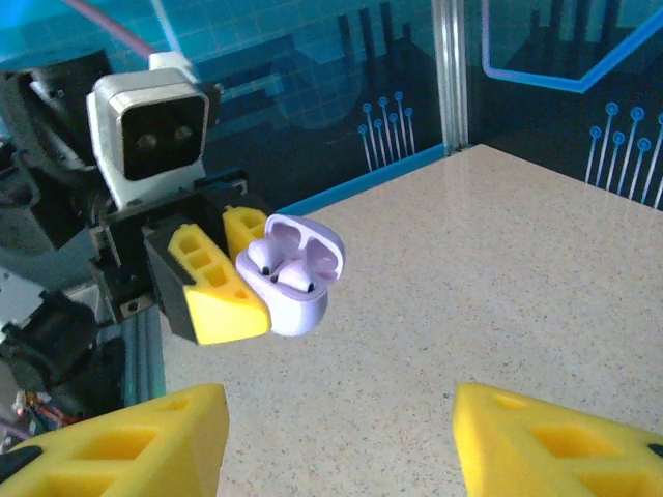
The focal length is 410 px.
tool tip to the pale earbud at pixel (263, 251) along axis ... 9.3 centimetres
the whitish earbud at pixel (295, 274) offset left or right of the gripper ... left 1.7 centimetres
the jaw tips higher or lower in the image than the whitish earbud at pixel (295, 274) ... lower
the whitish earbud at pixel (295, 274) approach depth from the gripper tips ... 8.1 centimetres
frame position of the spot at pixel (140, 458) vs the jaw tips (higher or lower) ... lower
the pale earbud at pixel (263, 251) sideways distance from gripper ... left 3.3 centimetres
